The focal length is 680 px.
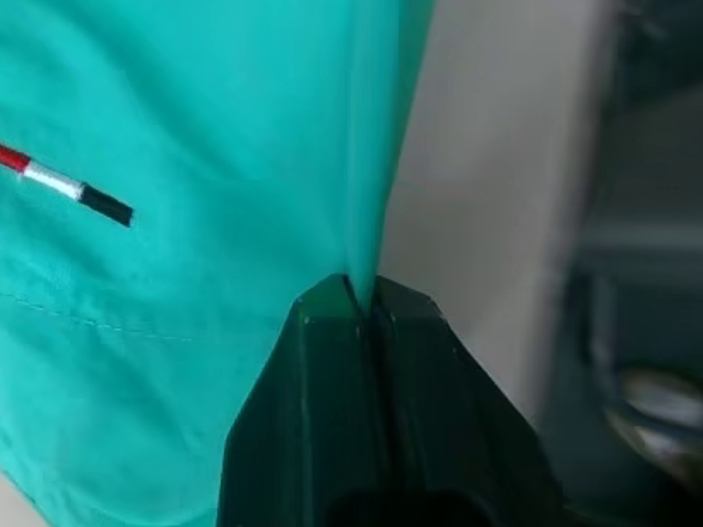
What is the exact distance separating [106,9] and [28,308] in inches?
2.27

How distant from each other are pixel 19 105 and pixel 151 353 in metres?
0.054

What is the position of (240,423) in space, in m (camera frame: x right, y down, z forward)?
(-0.011, 0.016, 0.068)

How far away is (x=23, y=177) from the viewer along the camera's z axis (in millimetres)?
124

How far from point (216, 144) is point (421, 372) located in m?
0.057

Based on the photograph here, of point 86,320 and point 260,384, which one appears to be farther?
point 86,320

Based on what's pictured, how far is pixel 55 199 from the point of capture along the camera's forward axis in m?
0.123

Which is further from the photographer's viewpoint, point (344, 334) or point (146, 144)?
point (146, 144)

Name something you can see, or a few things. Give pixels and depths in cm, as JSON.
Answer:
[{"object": "tiny tag", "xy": [45, 178], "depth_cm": 12.2}]

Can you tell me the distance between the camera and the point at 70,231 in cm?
12.3

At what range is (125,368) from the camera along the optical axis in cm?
12.0

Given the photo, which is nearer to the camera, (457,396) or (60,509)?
(457,396)

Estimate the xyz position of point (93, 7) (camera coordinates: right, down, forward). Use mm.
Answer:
(-47, -47, 119)

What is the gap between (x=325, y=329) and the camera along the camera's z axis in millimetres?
77

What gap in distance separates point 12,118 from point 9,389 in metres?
0.053

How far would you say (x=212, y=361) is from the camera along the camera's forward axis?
0.115m

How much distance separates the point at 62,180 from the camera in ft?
0.401

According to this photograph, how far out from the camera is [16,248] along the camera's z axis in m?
0.123
